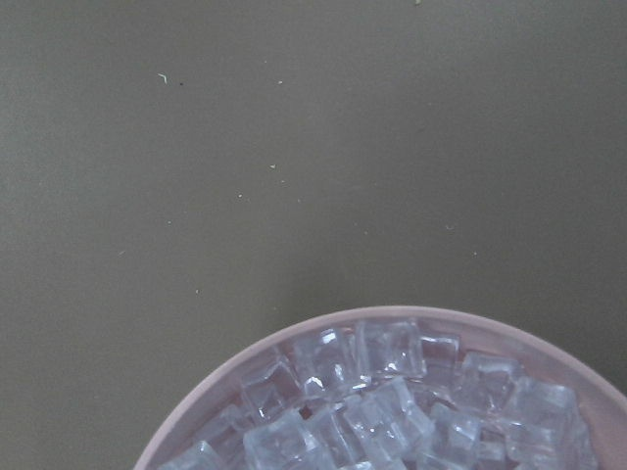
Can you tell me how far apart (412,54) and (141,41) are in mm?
161

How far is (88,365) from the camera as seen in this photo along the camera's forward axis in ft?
0.84

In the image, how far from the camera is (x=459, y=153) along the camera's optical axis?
25.3 cm

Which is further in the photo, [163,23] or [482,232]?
[163,23]

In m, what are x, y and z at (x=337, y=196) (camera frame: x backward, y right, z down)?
(-0.256, 0.013, -0.023)

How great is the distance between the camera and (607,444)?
0.543 ft

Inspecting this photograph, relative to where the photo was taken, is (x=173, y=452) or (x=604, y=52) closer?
(x=173, y=452)

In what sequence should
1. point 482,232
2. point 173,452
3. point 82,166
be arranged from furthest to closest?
point 82,166 → point 482,232 → point 173,452

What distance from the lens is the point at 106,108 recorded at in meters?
0.27

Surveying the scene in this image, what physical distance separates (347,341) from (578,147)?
174 millimetres

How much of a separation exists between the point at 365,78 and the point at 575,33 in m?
0.12

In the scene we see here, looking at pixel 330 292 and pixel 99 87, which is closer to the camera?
pixel 330 292

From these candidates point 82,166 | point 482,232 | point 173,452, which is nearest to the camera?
point 173,452

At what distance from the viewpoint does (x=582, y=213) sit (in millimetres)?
245

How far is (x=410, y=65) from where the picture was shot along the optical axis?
0.853ft

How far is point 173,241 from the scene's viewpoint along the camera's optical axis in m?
0.26

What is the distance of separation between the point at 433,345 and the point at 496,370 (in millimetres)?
28

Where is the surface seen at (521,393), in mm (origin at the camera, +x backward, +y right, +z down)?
(-175, 80, 60)

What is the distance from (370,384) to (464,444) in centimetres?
4.4

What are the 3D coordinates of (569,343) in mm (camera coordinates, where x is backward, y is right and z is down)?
(-238, 134, 55)

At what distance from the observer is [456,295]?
24.5 centimetres

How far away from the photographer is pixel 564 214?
245mm

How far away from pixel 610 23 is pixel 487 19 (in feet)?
0.22
